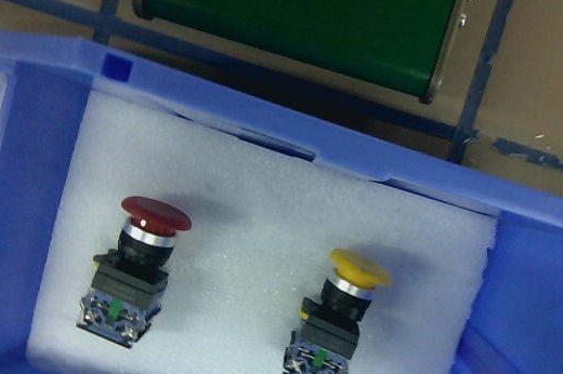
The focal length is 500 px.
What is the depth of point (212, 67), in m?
0.32
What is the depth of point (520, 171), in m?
0.34
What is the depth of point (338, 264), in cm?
28.4
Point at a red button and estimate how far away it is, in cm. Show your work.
Position in the image: (155, 217)
Endpoints: (121, 206), (189, 228)
Size in the image = sqrt((189 - 121)^2 + (228 - 206)^2) = 71 px
True size: about 3.7 cm
Distance from the camera = focal length * true size / size in the image = 500 * 3.7 / 71 = 26.1 cm
